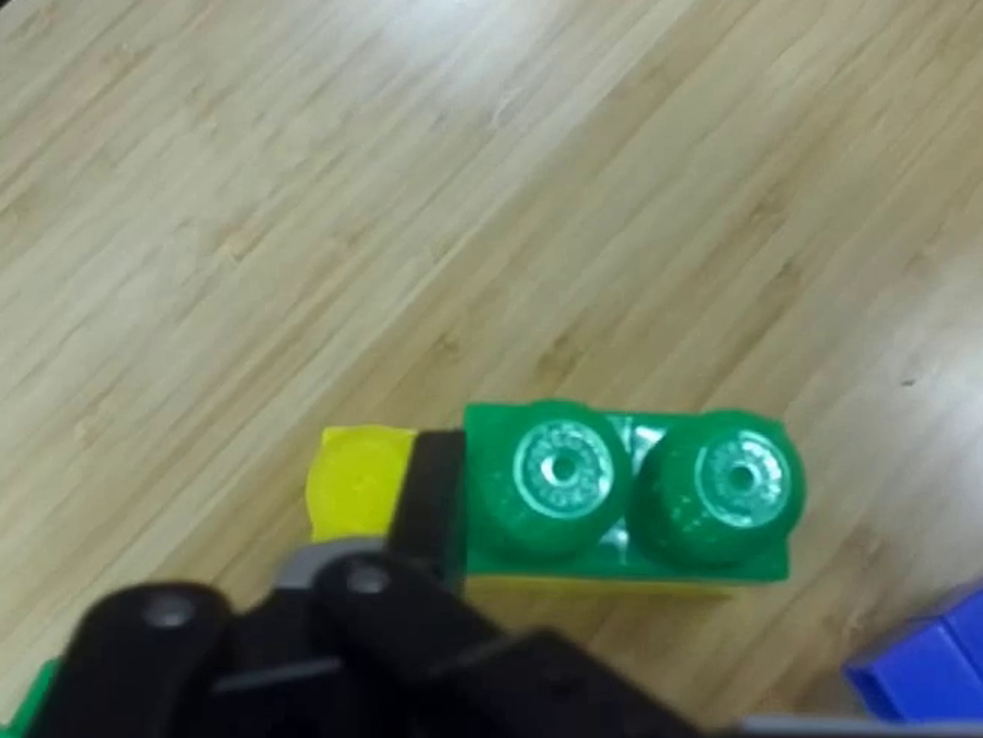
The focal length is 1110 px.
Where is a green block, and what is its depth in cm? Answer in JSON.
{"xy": [618, 497], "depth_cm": 19.8}
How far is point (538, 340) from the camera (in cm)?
28.5
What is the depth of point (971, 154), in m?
0.296
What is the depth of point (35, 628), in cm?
27.1
